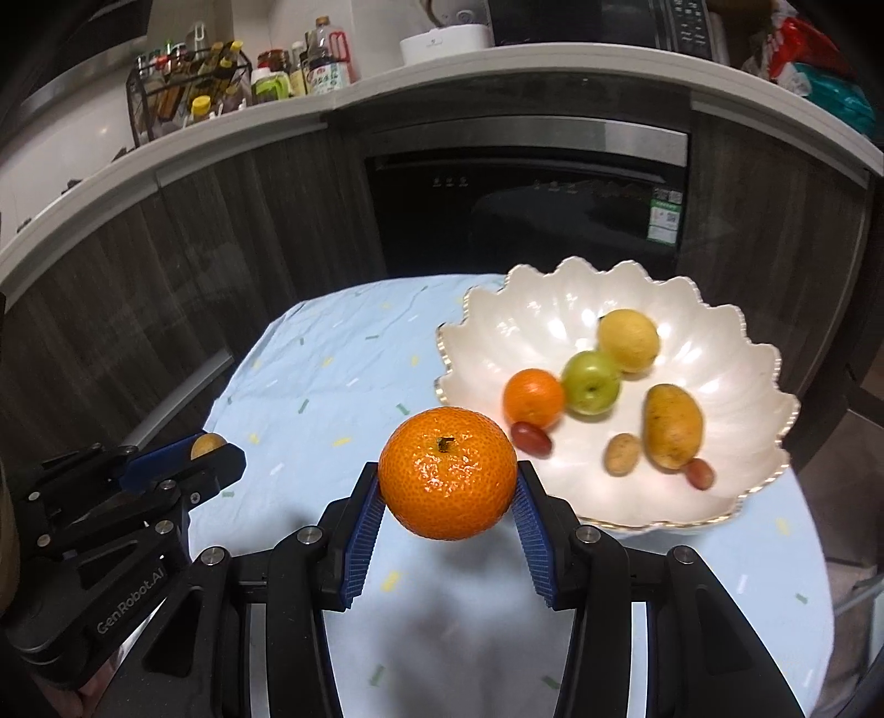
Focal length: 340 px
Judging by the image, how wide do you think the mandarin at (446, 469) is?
about 0.044 m
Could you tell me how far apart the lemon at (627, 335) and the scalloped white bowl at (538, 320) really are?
about 0.092 m
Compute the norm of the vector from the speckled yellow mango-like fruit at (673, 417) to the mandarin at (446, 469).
about 0.182 m
